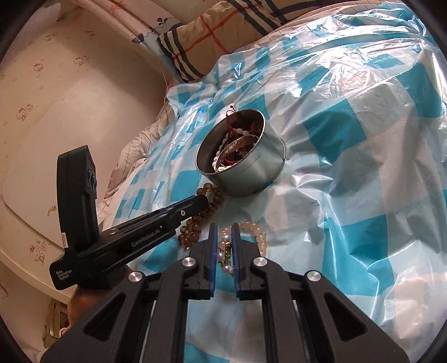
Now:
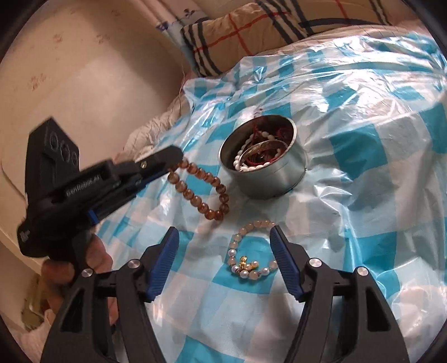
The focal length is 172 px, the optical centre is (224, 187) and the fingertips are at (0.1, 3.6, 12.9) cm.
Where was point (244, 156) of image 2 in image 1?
[222, 156]
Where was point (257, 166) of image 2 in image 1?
[233, 164]
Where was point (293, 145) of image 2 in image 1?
[263, 137]
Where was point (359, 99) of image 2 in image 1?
[332, 76]
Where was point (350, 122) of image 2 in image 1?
[324, 102]
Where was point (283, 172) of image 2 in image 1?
[258, 165]
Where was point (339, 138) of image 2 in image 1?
[313, 121]
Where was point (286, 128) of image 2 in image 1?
[258, 120]
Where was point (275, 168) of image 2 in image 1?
[249, 163]
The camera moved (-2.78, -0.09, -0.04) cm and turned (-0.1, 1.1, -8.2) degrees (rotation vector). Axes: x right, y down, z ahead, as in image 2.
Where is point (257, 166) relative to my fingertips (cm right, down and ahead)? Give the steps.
Same point in image 1: (233, 164)
Lens distortion: small
Without the rotation = (233, 164) rotated by (0.1, -1.1, 8.2) degrees = (233, 165)
Parallax in x = 233 - 257 = -24 px
Pixels from centre = 233 - 224 = 9 px
Depth = (focal length * move right - pixels from centre * move ahead) / parallax = (172 * (-2.78) - 9 * (-0.04)) / (-24) = (-478.16 - (-0.36)) / (-24) = -477.8 / (-24) = 19.9 cm
Right of the camera = (x - centre x) * depth / focal length = (257 - 224) * 19.9 / 172 = 3.8 cm
Down from the camera = (y - centre y) * depth / focal length = (166 - 187) * 19.9 / 172 = -2.4 cm
Offset = (right, down, depth) - fingertips = (3.8, -2.4, 19.9) - (0.1, 3.6, 12.9) = (3.7, -6.0, 7.0) cm
Between the fingers? no
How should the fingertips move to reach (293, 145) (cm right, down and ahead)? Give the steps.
Same point in image 1: (263, 137)
Lens distortion: too large to triangulate
Depth by eye: about 15.4 cm
Right of the camera: about 6.7 cm
Down from the camera: about -4.1 cm
Offset = (right, down, depth) - fingertips = (6.7, -4.1, 15.4) - (0.1, 3.6, 12.9) = (6.6, -7.7, 2.5) cm
Between the fingers? no
